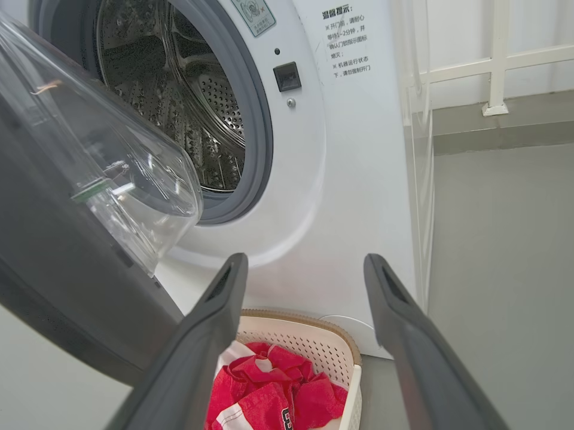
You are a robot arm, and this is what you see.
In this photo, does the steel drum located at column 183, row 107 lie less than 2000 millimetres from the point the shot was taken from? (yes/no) Yes
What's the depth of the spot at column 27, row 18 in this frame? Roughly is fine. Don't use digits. Three hundred fifty millimetres
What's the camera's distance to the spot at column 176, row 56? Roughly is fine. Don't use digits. Seven hundred sixty-six millimetres
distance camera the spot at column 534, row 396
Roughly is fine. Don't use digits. Three hundred ninety-four millimetres
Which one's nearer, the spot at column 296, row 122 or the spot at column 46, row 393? The spot at column 296, row 122
